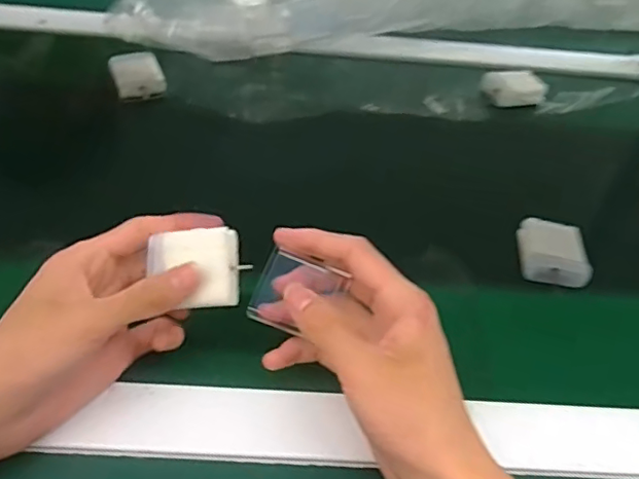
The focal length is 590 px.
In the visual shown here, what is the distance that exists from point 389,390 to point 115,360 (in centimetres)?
16.2

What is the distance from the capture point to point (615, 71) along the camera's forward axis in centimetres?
65.2

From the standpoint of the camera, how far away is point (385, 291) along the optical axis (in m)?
0.301

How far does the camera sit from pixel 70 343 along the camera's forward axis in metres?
0.282

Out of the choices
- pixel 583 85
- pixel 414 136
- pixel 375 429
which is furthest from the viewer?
pixel 414 136

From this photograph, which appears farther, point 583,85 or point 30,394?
point 583,85

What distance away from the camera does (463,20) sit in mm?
638

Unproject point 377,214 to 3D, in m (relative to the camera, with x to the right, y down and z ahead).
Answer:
(0.112, -0.049, 1.146)

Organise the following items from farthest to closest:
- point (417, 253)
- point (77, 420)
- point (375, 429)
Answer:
point (417, 253) > point (77, 420) > point (375, 429)

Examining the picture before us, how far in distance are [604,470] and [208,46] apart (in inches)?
19.16

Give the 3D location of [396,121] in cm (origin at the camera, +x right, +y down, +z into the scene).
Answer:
(13.6, -20.7, 103.9)

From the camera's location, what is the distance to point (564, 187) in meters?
0.901

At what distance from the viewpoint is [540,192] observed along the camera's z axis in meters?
0.938

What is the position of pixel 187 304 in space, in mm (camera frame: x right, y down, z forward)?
(-69, 34, 309)

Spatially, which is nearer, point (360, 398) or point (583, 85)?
point (360, 398)

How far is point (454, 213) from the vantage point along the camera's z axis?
1093mm

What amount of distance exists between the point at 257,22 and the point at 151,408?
0.421 metres

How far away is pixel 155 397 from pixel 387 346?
0.449 feet

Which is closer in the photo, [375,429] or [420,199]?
[375,429]

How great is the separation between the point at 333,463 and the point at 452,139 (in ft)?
2.571

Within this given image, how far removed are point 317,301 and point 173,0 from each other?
42.7 cm

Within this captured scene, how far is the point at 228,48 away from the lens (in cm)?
58.3

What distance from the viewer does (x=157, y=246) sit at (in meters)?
0.324
